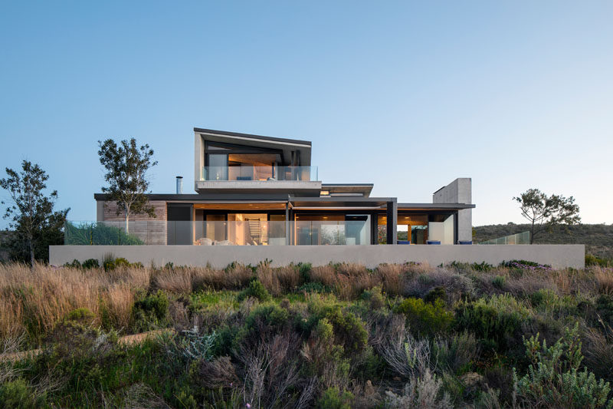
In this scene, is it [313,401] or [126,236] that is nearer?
[313,401]

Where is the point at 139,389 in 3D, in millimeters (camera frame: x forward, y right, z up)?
(2885, -1501, -1663)

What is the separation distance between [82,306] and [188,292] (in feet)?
11.4

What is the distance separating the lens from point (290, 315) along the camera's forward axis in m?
4.23

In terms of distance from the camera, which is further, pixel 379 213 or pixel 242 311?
pixel 379 213

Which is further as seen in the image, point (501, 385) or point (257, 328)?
point (257, 328)

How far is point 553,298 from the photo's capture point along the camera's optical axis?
6.06 metres

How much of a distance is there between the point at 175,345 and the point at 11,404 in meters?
1.36

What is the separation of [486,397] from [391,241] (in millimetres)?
16135

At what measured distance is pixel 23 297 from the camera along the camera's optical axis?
214 inches

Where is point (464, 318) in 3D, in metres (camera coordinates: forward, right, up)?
(4.68, 2.31, -1.67)

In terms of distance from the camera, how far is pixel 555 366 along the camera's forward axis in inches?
121

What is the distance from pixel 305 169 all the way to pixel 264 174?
3013 mm

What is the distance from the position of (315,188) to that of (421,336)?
60.8 ft

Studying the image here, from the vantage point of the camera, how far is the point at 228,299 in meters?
7.16

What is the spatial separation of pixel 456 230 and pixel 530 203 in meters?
8.96

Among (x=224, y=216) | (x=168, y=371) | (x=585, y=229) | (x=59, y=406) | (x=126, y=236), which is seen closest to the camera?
(x=59, y=406)

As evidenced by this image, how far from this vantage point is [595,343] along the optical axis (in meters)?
3.41

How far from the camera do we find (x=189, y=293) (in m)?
8.31

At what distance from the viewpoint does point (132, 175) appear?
17.4m

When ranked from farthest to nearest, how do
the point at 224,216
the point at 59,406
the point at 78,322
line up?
1. the point at 224,216
2. the point at 78,322
3. the point at 59,406

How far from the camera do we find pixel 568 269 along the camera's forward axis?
36.6 feet

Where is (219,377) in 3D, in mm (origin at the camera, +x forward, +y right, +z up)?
(2951, -801, -1596)
